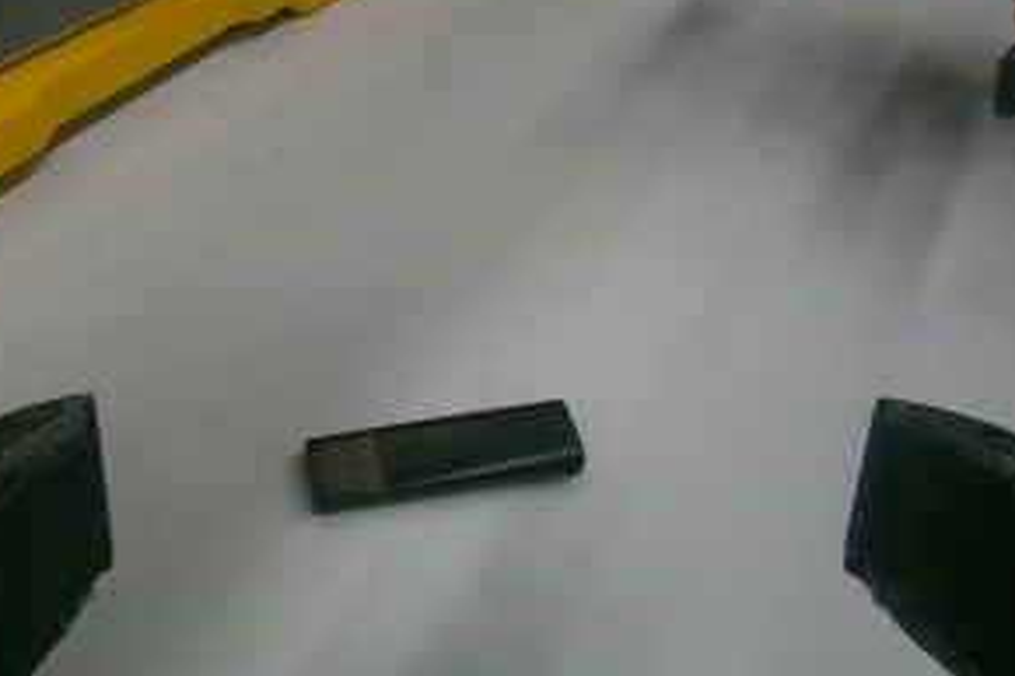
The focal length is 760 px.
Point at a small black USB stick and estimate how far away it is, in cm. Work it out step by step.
Position in the image: (509, 446)
Edge pixels: (308, 476), (574, 437)
Apparent span = sqrt((574 - 308)^2 + (476 - 437)^2) = 269 px
True span ≈ 6.0 cm
Depth = focal length * true span / apparent span = 760 * 6.0 / 269 = 17.0 cm
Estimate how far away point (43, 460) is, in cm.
7.5
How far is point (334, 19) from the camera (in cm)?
28.5
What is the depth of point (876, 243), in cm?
24.4
